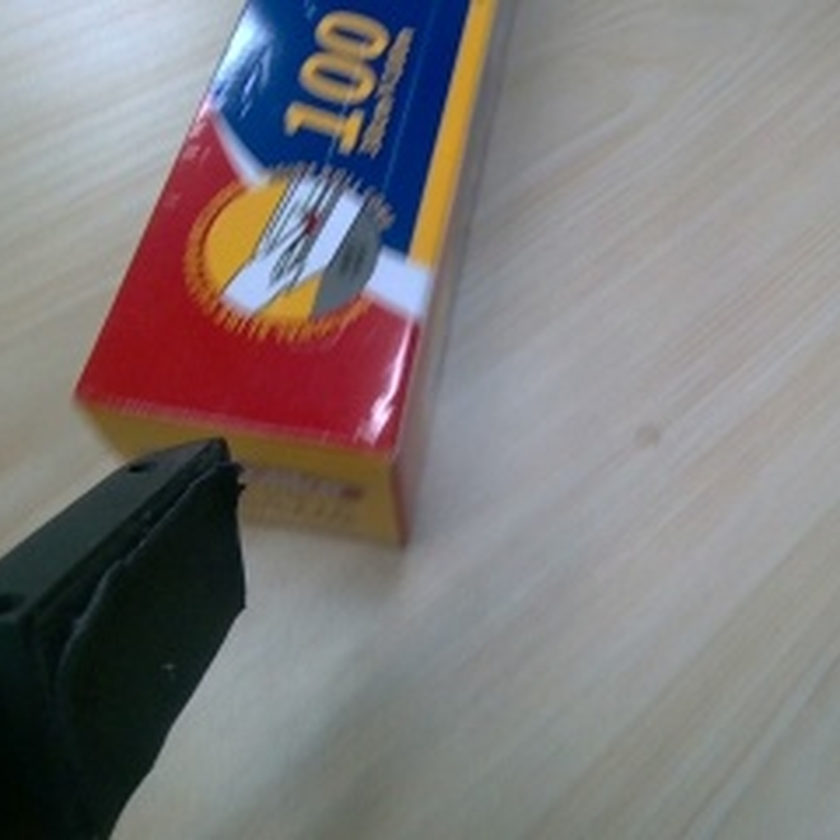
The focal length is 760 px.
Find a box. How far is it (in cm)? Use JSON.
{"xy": [271, 341], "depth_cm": 13.5}
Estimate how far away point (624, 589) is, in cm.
17.2
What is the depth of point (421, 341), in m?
0.141
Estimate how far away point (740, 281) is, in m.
0.212
